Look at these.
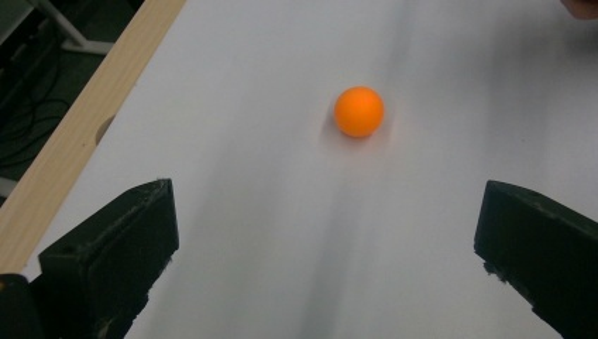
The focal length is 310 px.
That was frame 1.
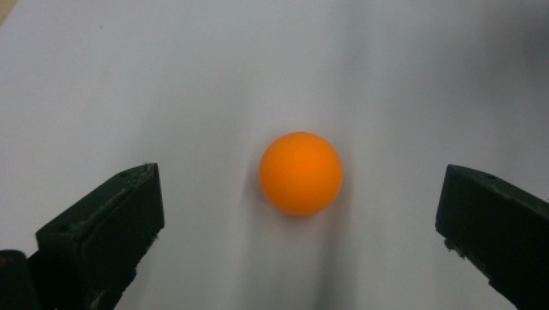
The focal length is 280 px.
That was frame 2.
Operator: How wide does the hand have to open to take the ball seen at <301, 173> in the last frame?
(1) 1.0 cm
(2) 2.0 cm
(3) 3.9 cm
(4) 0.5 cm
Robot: 3
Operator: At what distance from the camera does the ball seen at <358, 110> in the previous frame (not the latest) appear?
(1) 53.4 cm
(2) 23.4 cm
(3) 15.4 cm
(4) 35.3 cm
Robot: 2
